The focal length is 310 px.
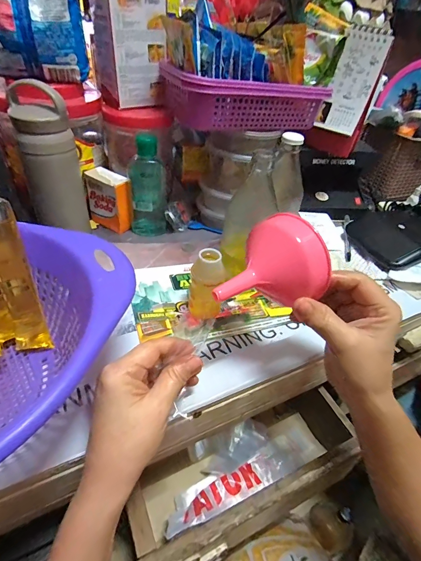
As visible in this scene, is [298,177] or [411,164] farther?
[411,164]

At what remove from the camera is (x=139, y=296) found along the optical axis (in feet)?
1.315

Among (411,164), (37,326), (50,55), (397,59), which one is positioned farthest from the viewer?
(397,59)

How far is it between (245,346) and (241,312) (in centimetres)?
5.5

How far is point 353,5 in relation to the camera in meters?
0.657

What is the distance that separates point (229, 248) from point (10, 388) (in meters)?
0.277

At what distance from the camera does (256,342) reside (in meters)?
0.366

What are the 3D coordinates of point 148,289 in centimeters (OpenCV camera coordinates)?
(-8.1, 1.1, 41.2)

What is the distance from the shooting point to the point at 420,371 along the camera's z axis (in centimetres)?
54.6

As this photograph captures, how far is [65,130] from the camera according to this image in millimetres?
390

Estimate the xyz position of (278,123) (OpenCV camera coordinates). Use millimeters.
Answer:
(94, -219, 434)

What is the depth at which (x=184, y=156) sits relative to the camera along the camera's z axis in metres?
0.533

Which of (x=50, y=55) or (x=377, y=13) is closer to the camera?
(x=50, y=55)

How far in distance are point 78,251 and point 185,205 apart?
1.019 ft

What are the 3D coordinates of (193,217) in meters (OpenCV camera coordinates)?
(-0.030, -0.115, 0.573)

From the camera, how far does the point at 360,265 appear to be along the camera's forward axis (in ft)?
1.630

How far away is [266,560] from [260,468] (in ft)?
0.655

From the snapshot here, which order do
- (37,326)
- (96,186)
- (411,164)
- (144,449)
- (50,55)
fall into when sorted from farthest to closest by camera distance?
(411,164), (96,186), (50,55), (37,326), (144,449)

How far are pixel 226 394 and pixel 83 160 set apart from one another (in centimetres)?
38.3

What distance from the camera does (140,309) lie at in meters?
0.386

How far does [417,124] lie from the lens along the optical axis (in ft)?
1.926

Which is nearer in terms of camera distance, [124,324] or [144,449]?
[144,449]

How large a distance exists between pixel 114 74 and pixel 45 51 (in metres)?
0.080
